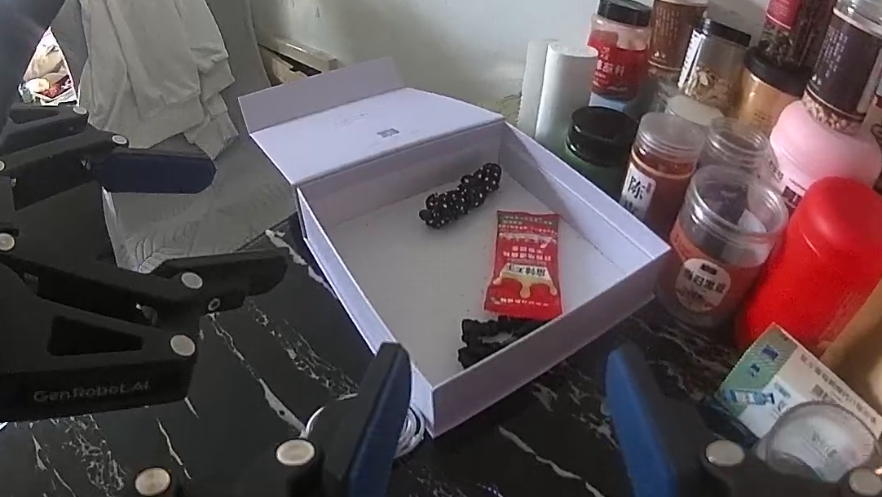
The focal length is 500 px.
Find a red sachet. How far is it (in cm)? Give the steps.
Pixel: (526, 262)
Edge pixels: (494, 263), (558, 268)
Size in pixels = sqrt((558 - 494)^2 + (268 - 263)^2) = 64 px
Actual size ≈ 5.4 cm
Depth = focal length * actual size / size in pixels = 500 * 5.4 / 64 = 42.2 cm
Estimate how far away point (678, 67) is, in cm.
49.6
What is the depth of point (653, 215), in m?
0.440
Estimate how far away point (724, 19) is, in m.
0.486
